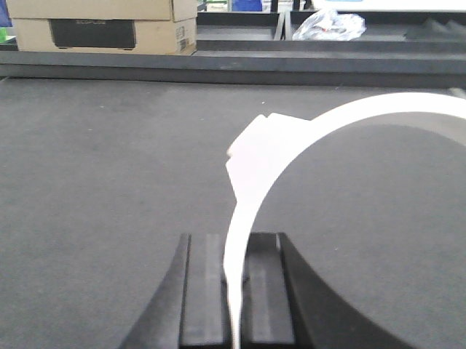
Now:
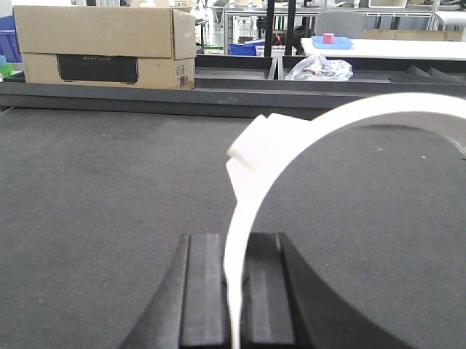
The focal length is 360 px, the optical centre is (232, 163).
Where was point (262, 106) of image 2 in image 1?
[269, 71]
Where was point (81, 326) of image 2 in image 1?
[82, 318]
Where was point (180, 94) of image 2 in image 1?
[181, 60]
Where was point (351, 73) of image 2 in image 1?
[363, 29]
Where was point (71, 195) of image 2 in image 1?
[70, 175]
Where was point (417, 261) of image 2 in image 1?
[432, 243]
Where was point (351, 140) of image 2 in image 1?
hidden
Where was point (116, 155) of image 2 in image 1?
[116, 129]
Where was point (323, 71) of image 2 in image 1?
[333, 28]
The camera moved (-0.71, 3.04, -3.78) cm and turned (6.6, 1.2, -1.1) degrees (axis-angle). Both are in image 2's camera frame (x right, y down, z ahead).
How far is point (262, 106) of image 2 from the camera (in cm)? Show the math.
Same point in image 1: (269, 71)
Lens distortion: small
Without the rotation = (269, 71) rotated by (-6.6, -1.2, 1.1) degrees = (262, 115)
Shift in y = 115 - 106 = 9 px, too small to triangulate
Estimated depth ~ 103.5 cm
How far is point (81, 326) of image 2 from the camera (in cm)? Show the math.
Same point in image 1: (82, 318)
Lens distortion: small
Without the rotation = (82, 318) rotated by (-6.6, -1.2, 1.1) degrees = (60, 368)
Shift in y = 368 - 326 = 42 px
Pixels from centre = 368 - 163 = 205 px
Depth = (focal length * move down - pixels from centre * move ahead) / shift = (360 * 3.04 - 205 * (-3.78)) / 42 = (1094.4 - (-774.9)) / 42 = 1869.3 / 42 = 44.5 cm
